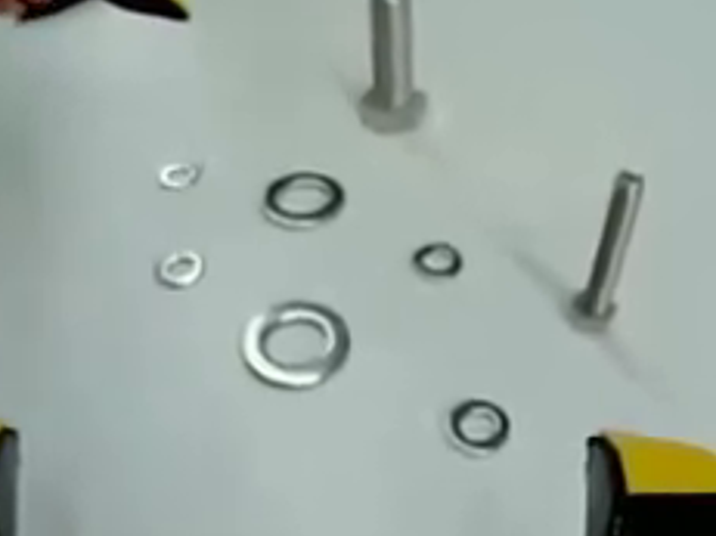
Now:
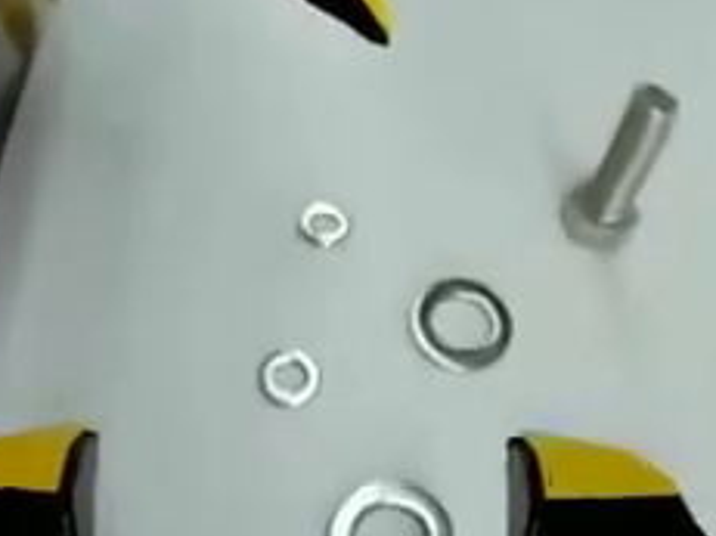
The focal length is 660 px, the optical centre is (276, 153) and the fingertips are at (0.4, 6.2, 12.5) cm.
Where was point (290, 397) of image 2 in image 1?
[183, 280]
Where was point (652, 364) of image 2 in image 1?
[467, 183]
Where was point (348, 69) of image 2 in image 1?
[173, 76]
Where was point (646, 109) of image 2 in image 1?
[385, 3]
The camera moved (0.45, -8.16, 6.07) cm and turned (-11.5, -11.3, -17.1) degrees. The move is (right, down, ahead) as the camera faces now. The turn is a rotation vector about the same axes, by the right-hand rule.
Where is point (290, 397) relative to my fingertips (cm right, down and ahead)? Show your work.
In image 1: (183, 280)
Lens distortion: small
Without the rotation = (183, 280) rotated by (11.5, 11.3, 17.1) degrees = (300, 134)
Shift in y = 134 − 397 = -263 px
Pixels from centre = 134 − 153 = -19 px
Depth = (focal length × move down − pixels from centre × move ahead) ÷ shift = (660 × (-8.16) − (-19) × 6.07) ÷ (-263) = (-5385.6 − (-115.33)) ÷ (-263) = -5270.27 ÷ (-263) = 20.0 cm
Right of the camera ≈ 0.4 cm
Down from the camera ≈ 7.8 cm
From the fingertips = (right, down, depth) − fingertips = (0.4, 7.8, 20.0) − (0.4, 6.2, 12.5) = (0.0, 1.6, 7.5) cm
Between the fingers? no
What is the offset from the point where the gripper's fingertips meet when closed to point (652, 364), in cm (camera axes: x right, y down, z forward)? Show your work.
In image 1: (467, 183)
Lens distortion: too large to triangulate
Depth ≈ 19.6 cm
Right of the camera ≈ 13.2 cm
Down from the camera ≈ 7.4 cm
From the fingertips = (right, down, depth) − fingertips = (13.2, 7.4, 19.6) − (0.4, 6.2, 12.5) = (12.8, 1.2, 7.1) cm
Between the fingers? no
